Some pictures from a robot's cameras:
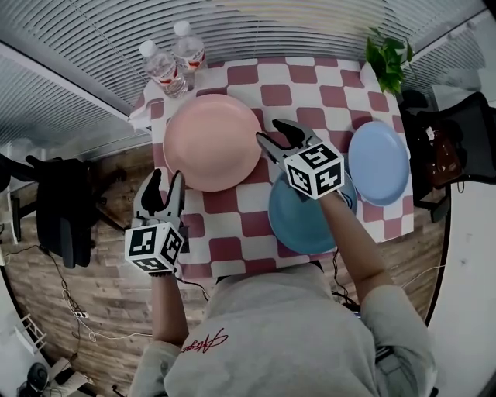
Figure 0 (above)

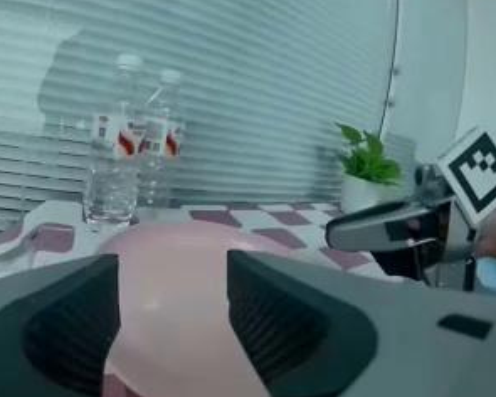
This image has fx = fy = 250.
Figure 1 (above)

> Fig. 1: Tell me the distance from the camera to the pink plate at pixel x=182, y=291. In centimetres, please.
roughly 25.9 cm
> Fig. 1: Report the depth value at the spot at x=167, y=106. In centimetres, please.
roughly 31.3 cm
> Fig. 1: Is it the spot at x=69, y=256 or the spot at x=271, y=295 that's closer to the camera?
the spot at x=271, y=295
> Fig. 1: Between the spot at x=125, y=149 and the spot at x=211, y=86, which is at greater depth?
the spot at x=211, y=86
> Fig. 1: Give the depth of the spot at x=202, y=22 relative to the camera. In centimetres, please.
roughly 36.8 cm
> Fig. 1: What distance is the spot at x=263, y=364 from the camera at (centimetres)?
roughly 8.6 cm
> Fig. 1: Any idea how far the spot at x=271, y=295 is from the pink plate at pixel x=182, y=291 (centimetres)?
roughly 20.3 cm
